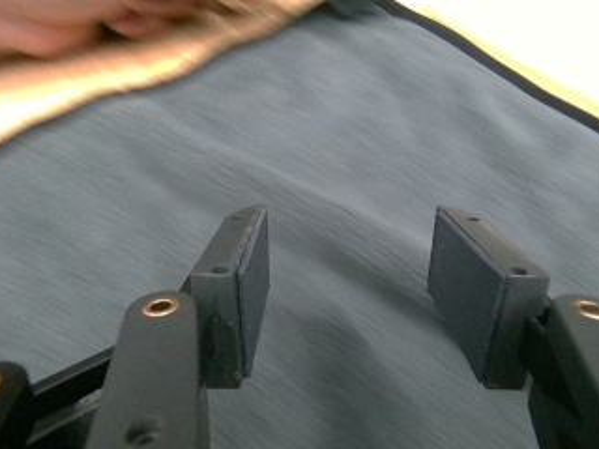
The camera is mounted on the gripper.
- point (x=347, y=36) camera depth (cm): 23.6
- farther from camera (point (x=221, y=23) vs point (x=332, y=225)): point (x=221, y=23)
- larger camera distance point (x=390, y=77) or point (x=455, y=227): point (x=390, y=77)
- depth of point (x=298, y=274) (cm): 15.2
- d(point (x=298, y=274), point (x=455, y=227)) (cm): 7.1
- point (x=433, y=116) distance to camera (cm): 19.8
